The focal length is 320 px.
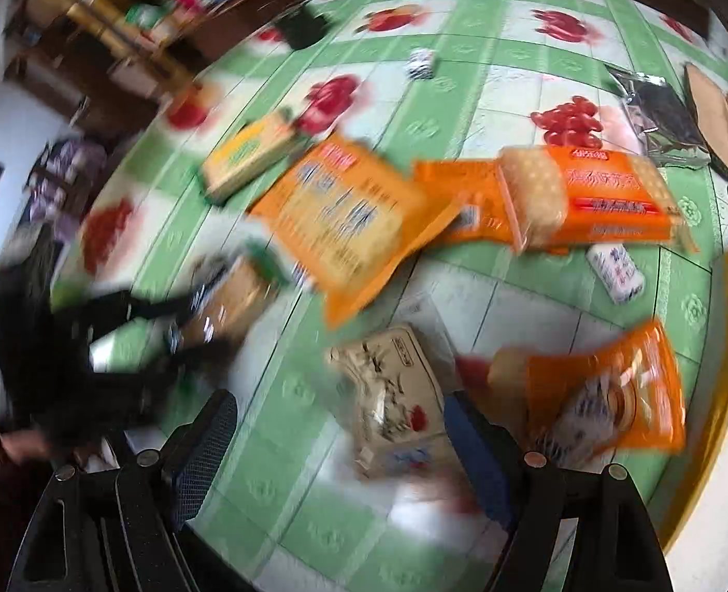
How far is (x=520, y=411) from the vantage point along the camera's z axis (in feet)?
0.43

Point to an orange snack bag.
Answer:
(614,390)

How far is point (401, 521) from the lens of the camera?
5.26 inches

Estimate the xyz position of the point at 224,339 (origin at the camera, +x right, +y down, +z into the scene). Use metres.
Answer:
(-0.088, 0.027, 0.186)

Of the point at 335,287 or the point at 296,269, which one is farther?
the point at 296,269

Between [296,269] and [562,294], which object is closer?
[562,294]

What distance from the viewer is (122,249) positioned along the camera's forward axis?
27.1 centimetres

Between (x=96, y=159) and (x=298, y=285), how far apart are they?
387.7cm

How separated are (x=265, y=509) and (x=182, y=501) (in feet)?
0.44

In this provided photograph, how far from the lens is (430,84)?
21.8cm

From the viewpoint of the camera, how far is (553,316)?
140 millimetres

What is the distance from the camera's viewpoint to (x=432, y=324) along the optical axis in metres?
0.16

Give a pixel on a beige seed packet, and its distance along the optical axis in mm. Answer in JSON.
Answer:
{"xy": [391, 400], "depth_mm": 130}

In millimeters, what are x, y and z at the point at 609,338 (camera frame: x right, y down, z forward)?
(126, 20, 126)

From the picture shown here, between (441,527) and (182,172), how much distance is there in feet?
1.29

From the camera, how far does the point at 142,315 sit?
189 mm

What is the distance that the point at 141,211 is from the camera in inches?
11.08

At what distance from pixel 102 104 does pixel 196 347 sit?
392.8cm

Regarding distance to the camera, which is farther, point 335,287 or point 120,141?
point 120,141
